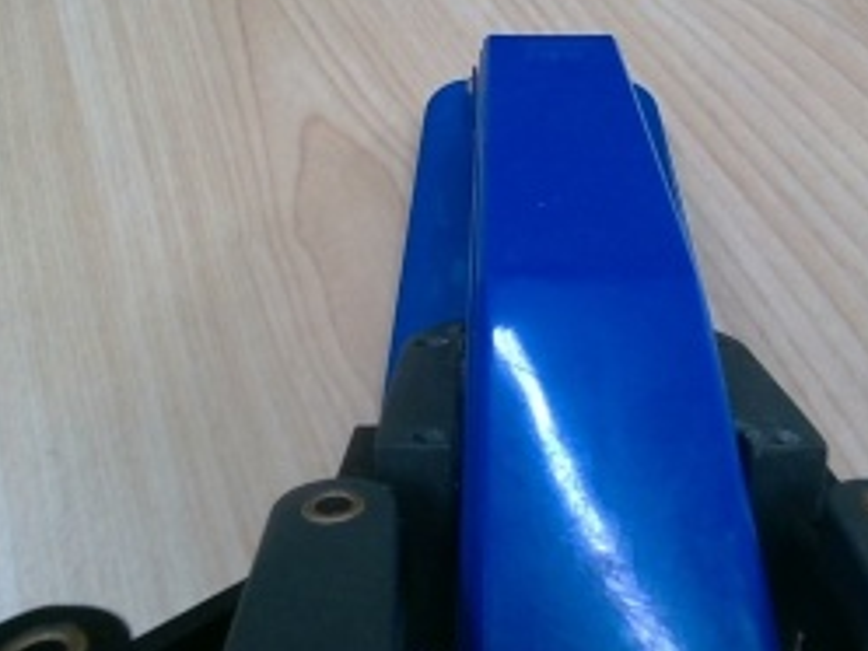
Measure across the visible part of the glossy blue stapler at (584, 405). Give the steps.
True size ≈ 2.7 cm
Edge pixels: (462, 428), (724, 381)
Size in pixels = √((724 - 462)² + (428 - 381)²) = 266 px
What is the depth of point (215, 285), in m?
0.145
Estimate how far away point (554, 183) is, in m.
0.100
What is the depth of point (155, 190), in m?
0.158
